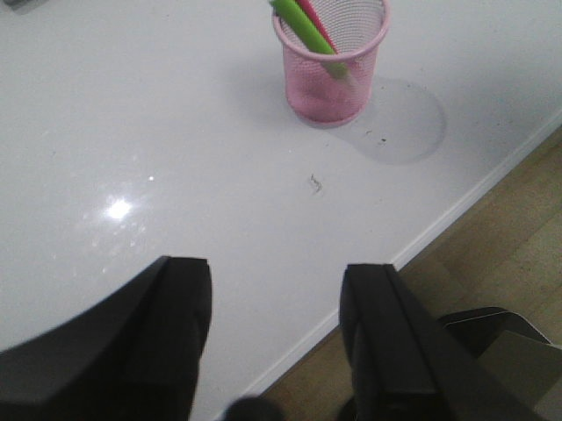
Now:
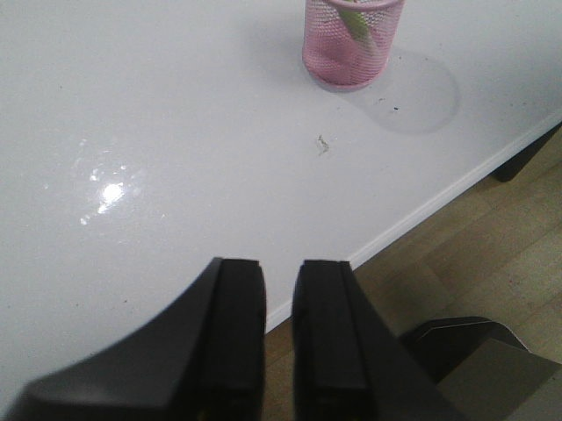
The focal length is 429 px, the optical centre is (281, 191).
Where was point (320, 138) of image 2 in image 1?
[313, 177]
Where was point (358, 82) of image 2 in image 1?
[344, 117]
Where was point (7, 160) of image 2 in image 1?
[10, 230]
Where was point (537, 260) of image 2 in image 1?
[546, 244]
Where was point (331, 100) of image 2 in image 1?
[319, 137]
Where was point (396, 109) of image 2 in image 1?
[384, 140]
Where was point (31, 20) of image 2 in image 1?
[18, 85]
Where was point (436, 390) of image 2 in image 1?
on the gripper
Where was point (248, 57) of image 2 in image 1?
[233, 101]
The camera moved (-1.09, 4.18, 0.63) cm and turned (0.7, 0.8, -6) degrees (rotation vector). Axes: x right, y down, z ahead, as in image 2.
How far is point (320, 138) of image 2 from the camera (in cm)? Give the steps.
In image 1: (313, 177)
Lens distortion: small
With the camera's turn undone = (313, 177) rotated by (-0.7, -0.8, 6) degrees = (308, 185)
Disparity in y = 185 - 138 = 47 px
Pixels from centre = 185 - 191 = -6 px
Depth = (focal length * move down - pixels from centre * move ahead) / disparity = (429 * 4.18 - (-6) * 0.63) / 47 = (1793.22 - (-3.78)) / 47 = 1797 / 47 = 38.2 cm
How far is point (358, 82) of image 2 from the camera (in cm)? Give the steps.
In image 1: (344, 117)
Lens distortion: small
With the camera's turn undone = (344, 117) rotated by (-0.7, -0.8, 6) degrees = (345, 129)
Disparity in y = 129 - 82 = 47 px
Pixels from centre = 129 - 191 = -62 px
Depth = (focal length * move down - pixels from centre * move ahead) / disparity = (429 * 4.18 - (-62) * 0.63) / 47 = (1793.22 - (-39.06)) / 47 = 1832.28 / 47 = 39.0 cm
